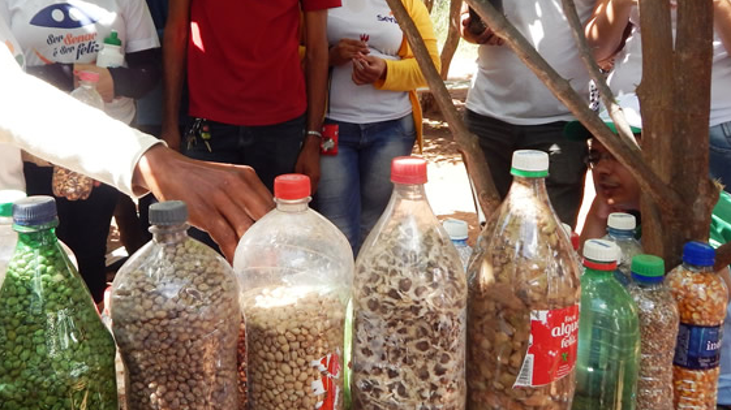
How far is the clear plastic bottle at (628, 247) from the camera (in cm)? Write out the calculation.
Endpoints: (615, 212), (627, 285)
Physical span ≈ 12.5 cm
Span in pixels = √((627 − 615)² + (285 − 212)²) = 74 px
Focal length ≈ 760 px
Distance from the camera = focal length × physical span / span in pixels = 760 × 12.5 / 74 = 128.4 cm
